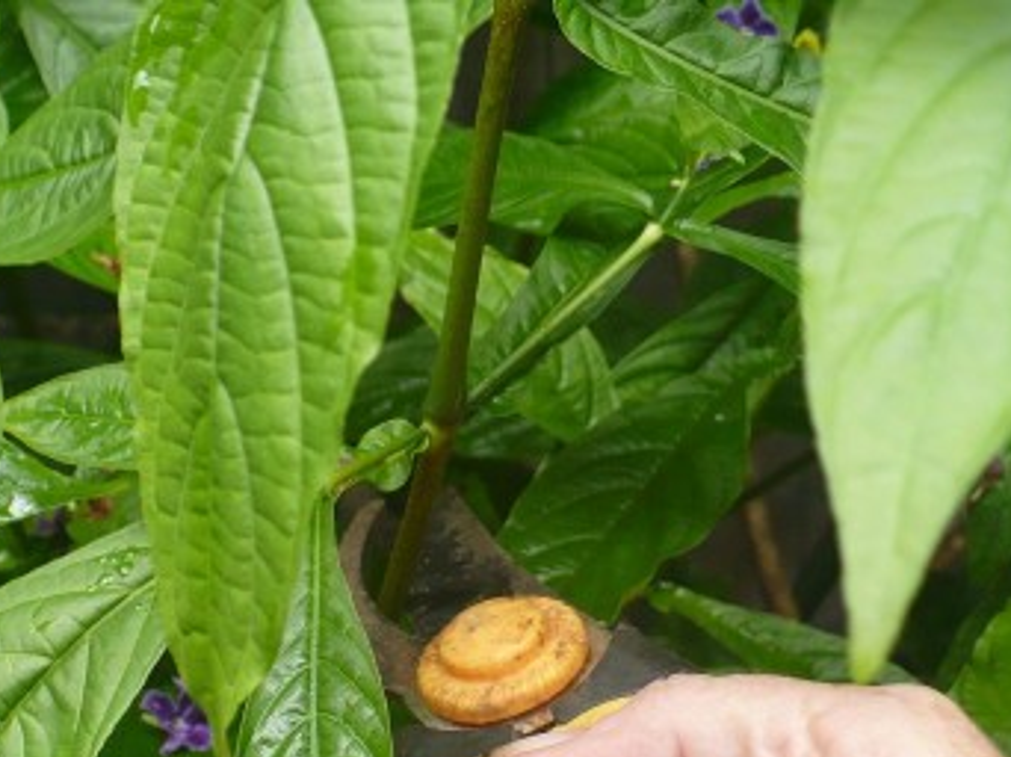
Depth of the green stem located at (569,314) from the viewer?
roughly 46.2cm
